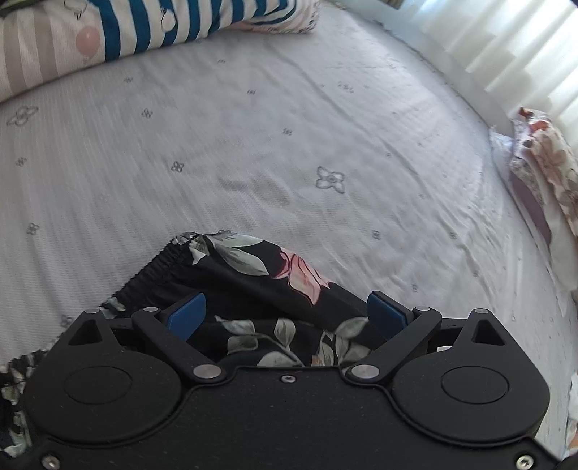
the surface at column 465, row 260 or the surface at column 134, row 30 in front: The surface at column 134, row 30.
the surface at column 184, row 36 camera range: 32.0 centimeters.
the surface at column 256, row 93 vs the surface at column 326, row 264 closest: The surface at column 326, row 264.
